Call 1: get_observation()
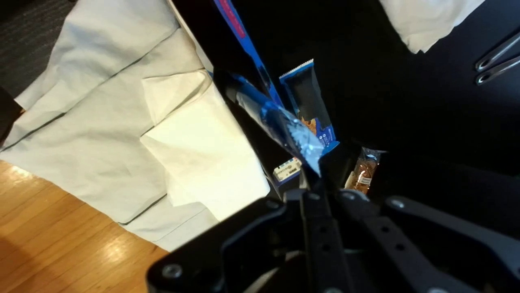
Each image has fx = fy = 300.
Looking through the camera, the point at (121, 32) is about 31.8 centimeters away.
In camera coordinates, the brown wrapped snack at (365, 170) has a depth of 47.0 centimeters.
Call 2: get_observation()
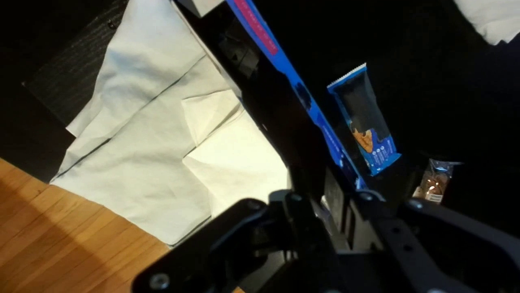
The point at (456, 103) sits 38.1 centimeters from the camera.
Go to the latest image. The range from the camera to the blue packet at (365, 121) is 36.5 centimeters.
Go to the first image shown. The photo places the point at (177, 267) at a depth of 8.8 centimeters.
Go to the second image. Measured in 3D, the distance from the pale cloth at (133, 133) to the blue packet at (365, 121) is 27.0 centimeters.
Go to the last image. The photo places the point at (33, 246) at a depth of 127.7 centimeters.
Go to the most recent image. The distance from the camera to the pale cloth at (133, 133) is 32.7 centimeters.
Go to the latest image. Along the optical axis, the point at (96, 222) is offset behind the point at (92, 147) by 92.2 centimeters.
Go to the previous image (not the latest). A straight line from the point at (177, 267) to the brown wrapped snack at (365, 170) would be 42.6 centimeters long.
